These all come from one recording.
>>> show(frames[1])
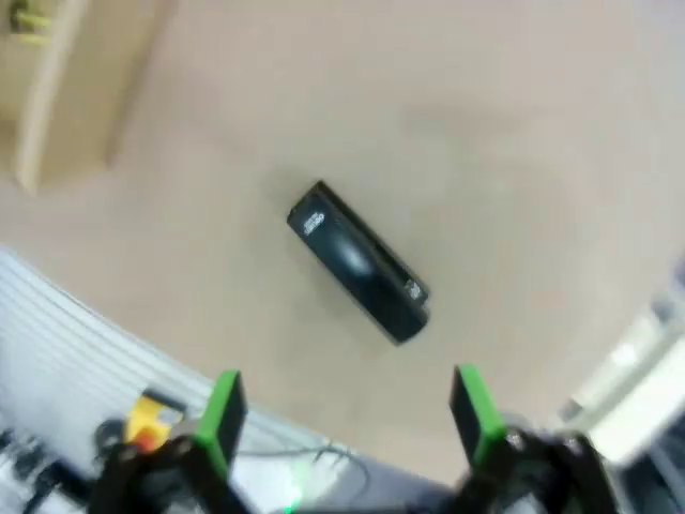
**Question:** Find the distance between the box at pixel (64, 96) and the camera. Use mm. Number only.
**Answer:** 177

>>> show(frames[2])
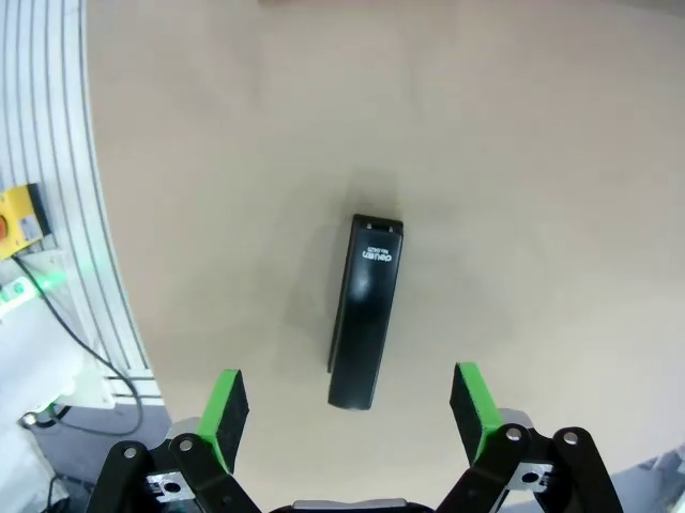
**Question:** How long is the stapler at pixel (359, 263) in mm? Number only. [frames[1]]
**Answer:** 115

